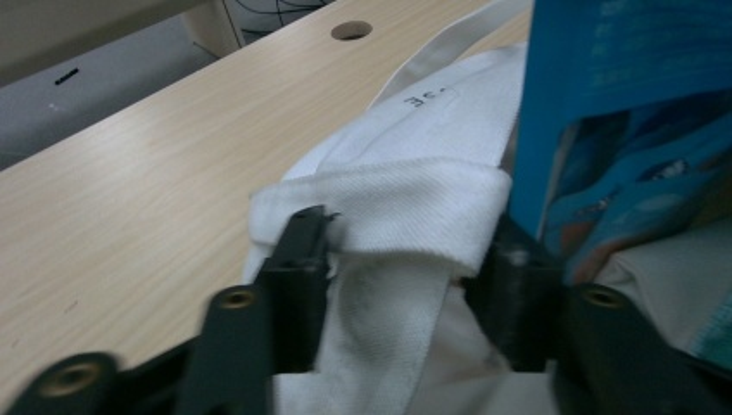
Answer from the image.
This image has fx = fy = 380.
Question: How far back from the lens is point (161, 305)? Report lengths in inches.
Answer: 9.3 inches

Question: Give the pixel coordinates of any white fabric. If something is missing from the image, reply missing.
Answer: (389, 211)

Question: Seen from the camera, which is farther off, point (11, 194) or point (391, 348)?
Answer: point (11, 194)

